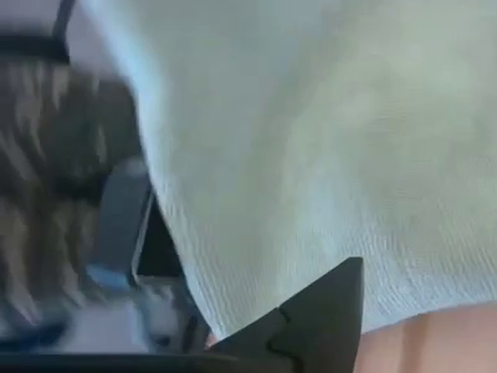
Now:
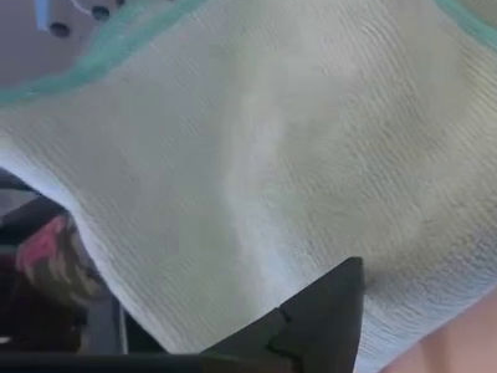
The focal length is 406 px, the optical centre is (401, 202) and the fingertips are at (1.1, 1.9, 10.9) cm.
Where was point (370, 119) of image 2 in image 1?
[445, 136]
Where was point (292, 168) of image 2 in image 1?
[367, 148]
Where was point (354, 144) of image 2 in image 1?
[428, 151]
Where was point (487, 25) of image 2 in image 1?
out of view
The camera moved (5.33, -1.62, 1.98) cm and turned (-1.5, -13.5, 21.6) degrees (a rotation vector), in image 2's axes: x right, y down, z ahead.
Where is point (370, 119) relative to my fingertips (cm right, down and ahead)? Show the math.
Same point in image 1: (445, 136)
Lens distortion: small
Without the rotation = (445, 136) rotated by (1.5, 13.5, -21.6) degrees = (513, 91)
Disparity in x = 513 - 370 = 143 px
Pixels from centre = 513 - 401 = 112 px
Depth = (focal length · move right - pixels from centre · move ahead) / disparity = (406 · 5.33 - 112 · 1.98) / 143 = (2163.98 - 221.76) / 143 = 1942.22 / 143 = 13.6 cm
Right of the camera = (x - centre x) · depth / focal length = (370 - 401) · 13.6 / 406 = -1.0 cm
Down from the camera = (y - centre y) · depth / focal length = (119 - 202) · 13.6 / 406 = -2.8 cm
Offset = (right, down, depth) - fingertips = (-1.0, -2.8, 13.6) - (1.1, 1.9, 10.9) = (-2.1, -4.7, 2.7) cm
Between the fingers? no
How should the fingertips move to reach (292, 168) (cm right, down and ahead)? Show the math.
Same point in image 1: (367, 148)
Lens distortion: small
Without the rotation = (367, 148) rotated by (1.5, 13.5, -21.6) degrees = (441, 136)
Disparity in x = 441 - 292 = 149 px
Pixels from centre = 441 - 401 = 40 px
Depth = (focal length · move right - pixels from centre · move ahead) / disparity = (406 · 5.33 - 40 · 1.98) / 149 = (2163.98 - 79.2) / 149 = 2084.78 / 149 = 14.0 cm
Right of the camera = (x - centre x) · depth / focal length = (292 - 401) · 14.0 / 406 = -3.8 cm
Down from the camera = (y - centre y) · depth / focal length = (168 - 202) · 14.0 / 406 = -1.2 cm
Offset = (right, down, depth) - fingertips = (-3.8, -1.2, 14.0) - (1.1, 1.9, 10.9) = (-4.9, -3.1, 3.1) cm
Between the fingers? no
